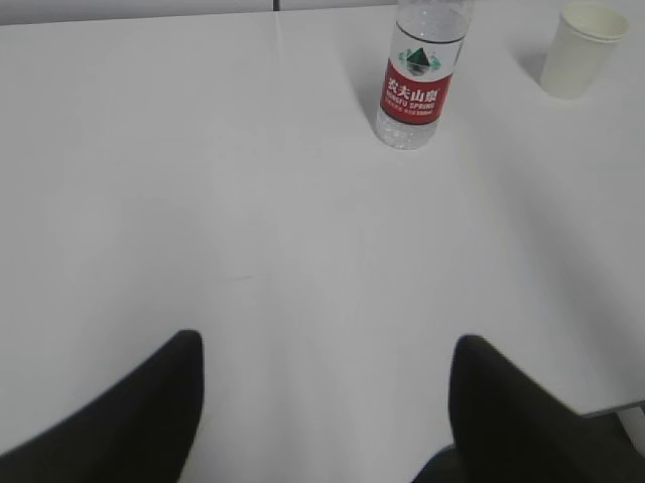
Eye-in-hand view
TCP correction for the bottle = 7.5 centimetres right and 4.0 centimetres up
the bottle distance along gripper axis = 32.6 centimetres
